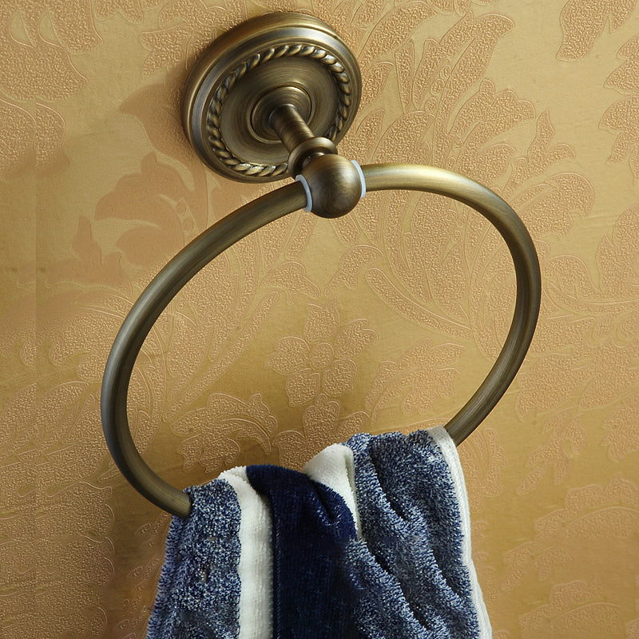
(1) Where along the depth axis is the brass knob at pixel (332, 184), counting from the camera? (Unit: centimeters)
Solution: approx. 33.5 cm
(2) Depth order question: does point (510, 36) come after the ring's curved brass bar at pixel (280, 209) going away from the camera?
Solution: yes
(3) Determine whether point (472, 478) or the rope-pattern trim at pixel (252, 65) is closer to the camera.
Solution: the rope-pattern trim at pixel (252, 65)
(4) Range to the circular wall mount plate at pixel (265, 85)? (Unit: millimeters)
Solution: approx. 376 mm
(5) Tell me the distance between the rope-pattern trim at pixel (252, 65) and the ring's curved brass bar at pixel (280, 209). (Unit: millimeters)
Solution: approx. 61 mm
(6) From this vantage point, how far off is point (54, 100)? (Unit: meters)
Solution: approx. 0.373 m
